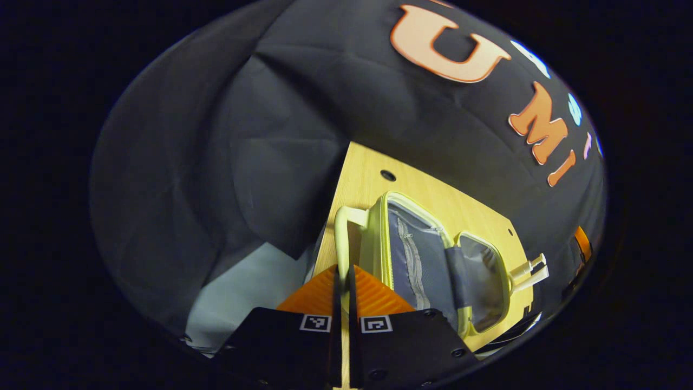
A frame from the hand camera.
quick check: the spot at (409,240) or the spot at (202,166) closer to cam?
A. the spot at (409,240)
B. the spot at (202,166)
A. the spot at (409,240)
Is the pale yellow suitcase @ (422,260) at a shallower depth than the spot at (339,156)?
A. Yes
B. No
A. Yes
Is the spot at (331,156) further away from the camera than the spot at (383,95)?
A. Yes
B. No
A. Yes
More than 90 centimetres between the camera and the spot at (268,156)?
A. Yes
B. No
B. No
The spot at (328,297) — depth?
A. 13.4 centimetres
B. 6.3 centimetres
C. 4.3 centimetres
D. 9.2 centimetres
D. 9.2 centimetres
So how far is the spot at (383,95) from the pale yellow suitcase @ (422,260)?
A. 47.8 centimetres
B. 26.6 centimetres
A. 47.8 centimetres
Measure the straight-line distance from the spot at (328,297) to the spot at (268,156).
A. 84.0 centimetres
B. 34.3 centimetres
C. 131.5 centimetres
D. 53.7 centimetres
D. 53.7 centimetres
